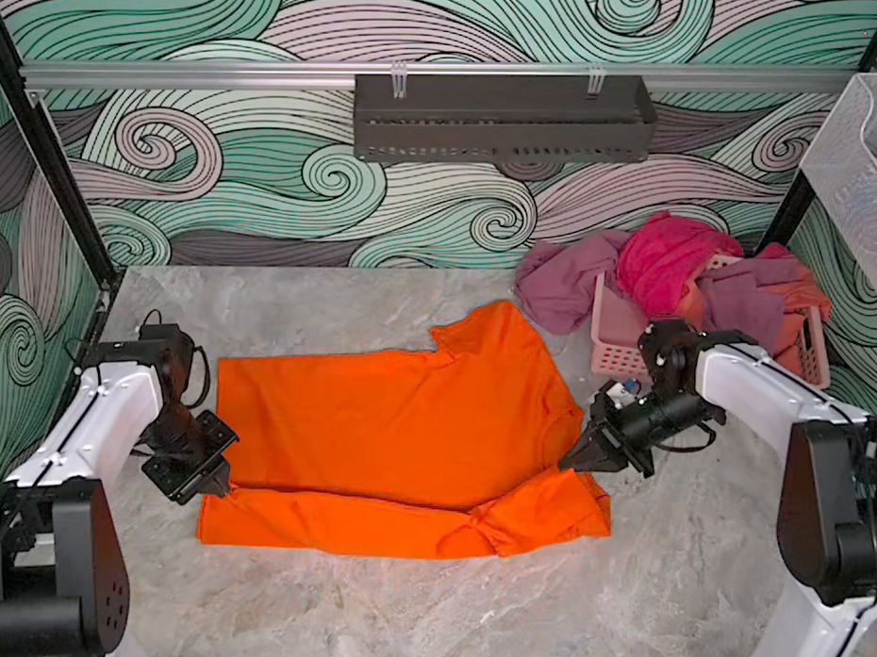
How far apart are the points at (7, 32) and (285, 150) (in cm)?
40.2
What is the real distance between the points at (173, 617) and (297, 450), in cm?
27.1
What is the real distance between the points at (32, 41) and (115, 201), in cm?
28.2
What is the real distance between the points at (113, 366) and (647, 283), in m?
0.819
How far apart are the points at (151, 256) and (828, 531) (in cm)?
111.1
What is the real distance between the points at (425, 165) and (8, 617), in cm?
85.9
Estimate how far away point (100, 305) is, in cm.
124.8
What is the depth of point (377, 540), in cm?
86.7
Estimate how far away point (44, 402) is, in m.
1.082
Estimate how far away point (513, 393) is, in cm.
107.0
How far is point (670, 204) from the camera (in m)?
1.166
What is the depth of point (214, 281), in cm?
123.4
